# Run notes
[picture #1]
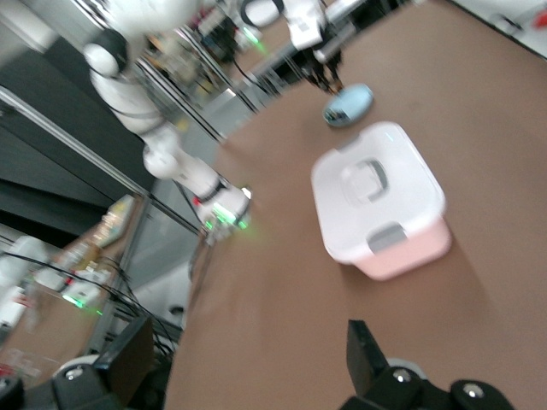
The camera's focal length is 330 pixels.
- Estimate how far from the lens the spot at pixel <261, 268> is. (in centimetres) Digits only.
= 99.2
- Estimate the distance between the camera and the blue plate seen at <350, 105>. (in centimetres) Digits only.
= 120.3
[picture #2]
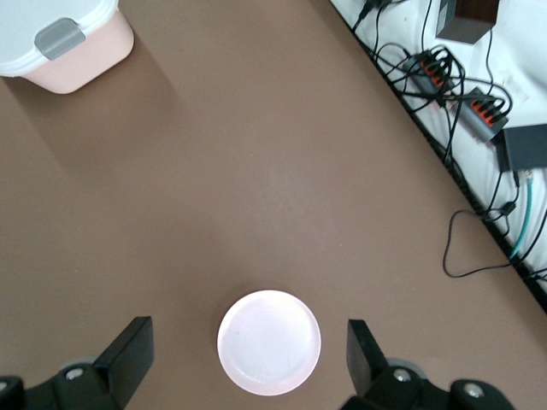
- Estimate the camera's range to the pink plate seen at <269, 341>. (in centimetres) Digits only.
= 60.3
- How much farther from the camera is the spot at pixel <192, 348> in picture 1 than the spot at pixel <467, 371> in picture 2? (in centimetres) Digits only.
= 36.2
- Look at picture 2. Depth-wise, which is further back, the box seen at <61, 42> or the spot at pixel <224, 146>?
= spot at pixel <224, 146>
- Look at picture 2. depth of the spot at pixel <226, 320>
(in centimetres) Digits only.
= 59.4
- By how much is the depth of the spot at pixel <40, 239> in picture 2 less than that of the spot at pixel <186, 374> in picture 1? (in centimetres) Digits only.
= 31.5
